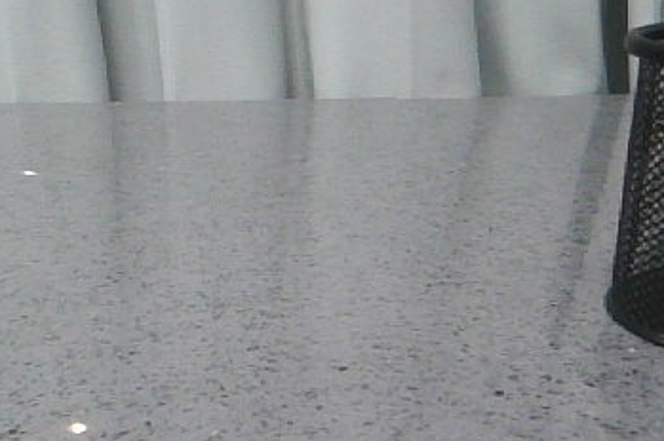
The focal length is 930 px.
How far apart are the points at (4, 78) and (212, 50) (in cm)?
17.3
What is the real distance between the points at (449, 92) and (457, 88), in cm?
0.6
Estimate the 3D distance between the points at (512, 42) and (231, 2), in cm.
22.5
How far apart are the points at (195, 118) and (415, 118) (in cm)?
16.8
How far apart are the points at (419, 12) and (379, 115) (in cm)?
8.0
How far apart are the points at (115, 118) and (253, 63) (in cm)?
13.0
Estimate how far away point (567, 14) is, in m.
0.719
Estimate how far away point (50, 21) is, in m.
0.680
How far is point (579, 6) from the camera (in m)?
0.714
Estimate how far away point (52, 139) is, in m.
0.712
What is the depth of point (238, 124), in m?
0.714
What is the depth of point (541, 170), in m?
0.753
